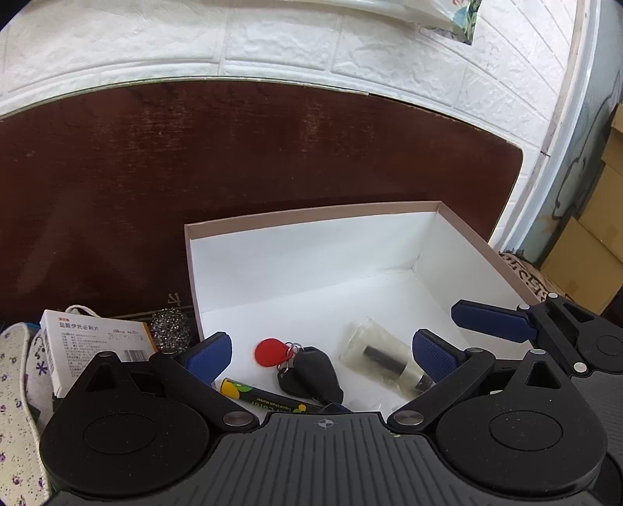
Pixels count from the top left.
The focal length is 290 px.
> farther from camera: the red tag or the black-and-yellow marker?
Farther: the red tag
> Which one is closer up, the open box or the dark brown tabletop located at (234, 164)?
The dark brown tabletop.
> How much distance separates the camera from the dark core?
Estimated at 28.6 cm.
